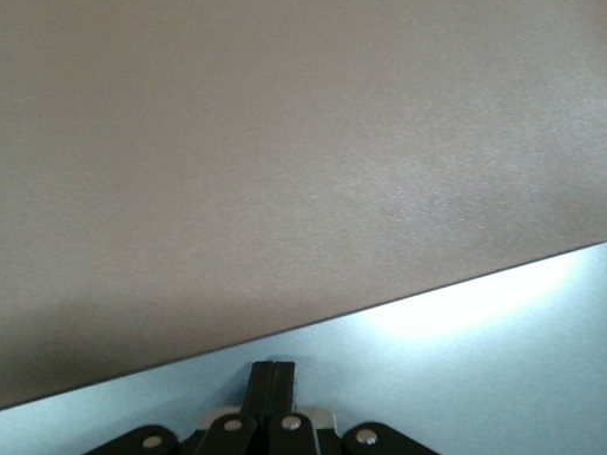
- i need the depth for pixel x=443, y=104
In centimeters, please. Number only.
= 18.4
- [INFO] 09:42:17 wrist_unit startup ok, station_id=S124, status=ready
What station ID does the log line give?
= S124
- Can you tell how far pixel x=83, y=212 is from the camera? In centimeters, please. Number only.
= 17.2
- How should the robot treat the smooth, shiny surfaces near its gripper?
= It should approach slowly and touch them lightly so the hard fingers don't scratch them.
- How far does the point @ x=488, y=376 lie from the point of view of this shot? In centimeters, please. Number only.
= 17.1
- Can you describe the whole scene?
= A plain brownish-grey surface fills the upper part of the view, and its edge runs diagonally across the photo. Below it is a pale bluish surface with a bright reflection on the right. Black gripper fingers with round metal fasteners show at the bottom.
